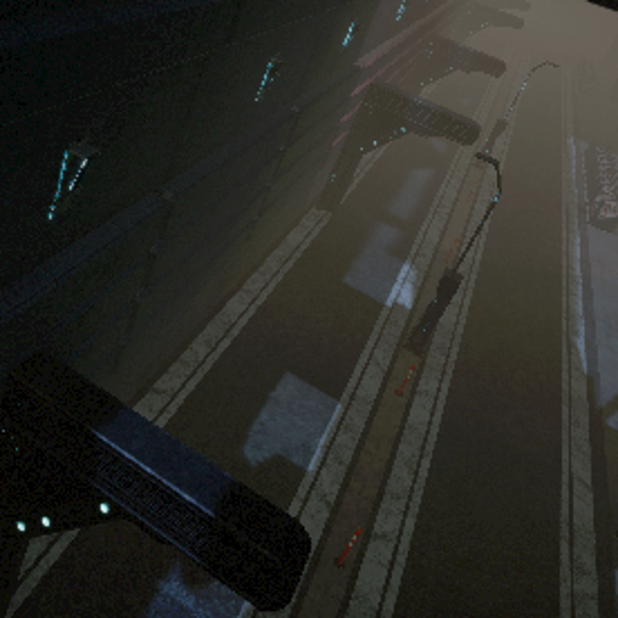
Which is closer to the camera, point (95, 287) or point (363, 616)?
point (95, 287)

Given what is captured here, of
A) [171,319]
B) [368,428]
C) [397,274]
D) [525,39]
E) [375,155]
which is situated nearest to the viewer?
[171,319]

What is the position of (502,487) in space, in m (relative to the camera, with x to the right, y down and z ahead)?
(3.98, 3.61, 18.09)

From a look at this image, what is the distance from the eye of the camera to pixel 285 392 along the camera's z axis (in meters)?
17.4

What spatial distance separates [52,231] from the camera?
7.43 meters

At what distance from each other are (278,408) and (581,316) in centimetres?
1376

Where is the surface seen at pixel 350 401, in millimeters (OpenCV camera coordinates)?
(802, 1989, 18125)

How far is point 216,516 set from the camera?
25.1 ft

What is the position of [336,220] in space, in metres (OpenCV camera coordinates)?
(0.87, -3.17, 25.41)

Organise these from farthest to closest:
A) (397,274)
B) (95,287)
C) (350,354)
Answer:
(397,274) > (350,354) > (95,287)

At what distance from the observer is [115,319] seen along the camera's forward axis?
34.9ft

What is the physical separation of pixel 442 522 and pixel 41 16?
13.7 m

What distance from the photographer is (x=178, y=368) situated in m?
16.4

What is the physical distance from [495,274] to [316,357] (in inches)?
406

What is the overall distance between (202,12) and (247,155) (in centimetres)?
533

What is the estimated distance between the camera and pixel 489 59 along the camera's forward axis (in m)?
33.0

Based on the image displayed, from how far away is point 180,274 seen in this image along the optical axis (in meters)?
12.7

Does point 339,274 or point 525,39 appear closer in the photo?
point 339,274

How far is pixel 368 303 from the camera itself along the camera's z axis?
863 inches

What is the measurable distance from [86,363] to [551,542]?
36.9 feet

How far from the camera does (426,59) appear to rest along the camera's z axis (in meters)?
33.6

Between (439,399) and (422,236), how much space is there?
347 inches

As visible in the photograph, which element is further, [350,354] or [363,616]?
[350,354]
